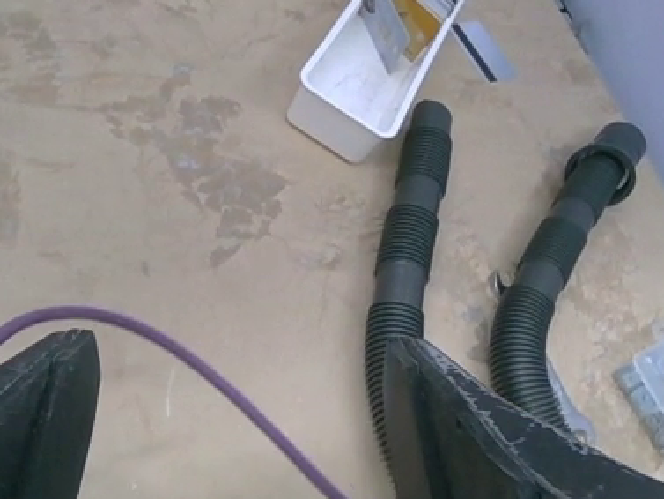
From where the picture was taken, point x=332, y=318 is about 62.9 cm away.
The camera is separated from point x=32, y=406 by 10.7 cm.
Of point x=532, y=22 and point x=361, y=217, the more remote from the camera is point x=532, y=22.
